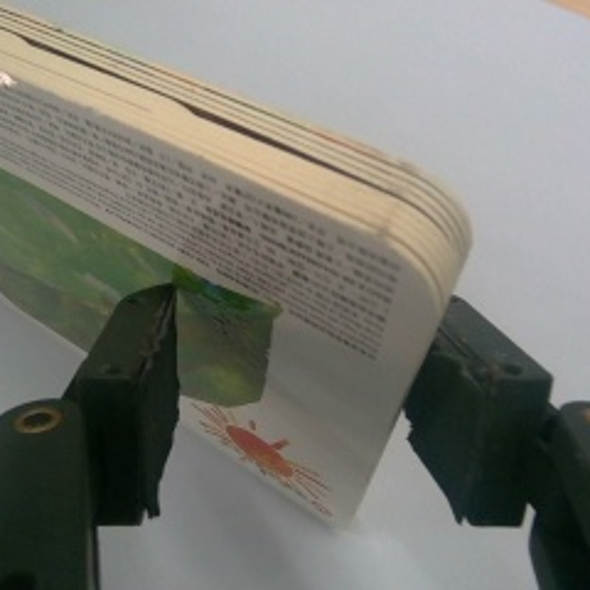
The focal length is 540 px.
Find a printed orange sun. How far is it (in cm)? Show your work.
Pixel: (256, 451)
Edges: (196, 404), (326, 492)
Apparent size = √((326 − 196)² + (492 − 404)²) = 157 px
Real size ≈ 4.5 cm
Depth = focal length × real size / apparent size = 540 × 4.5 / 157 = 15.5 cm
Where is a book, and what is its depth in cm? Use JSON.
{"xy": [104, 180], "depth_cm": 8.6}
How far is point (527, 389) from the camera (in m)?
0.069
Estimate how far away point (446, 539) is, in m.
0.158
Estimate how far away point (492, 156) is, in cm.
25.4
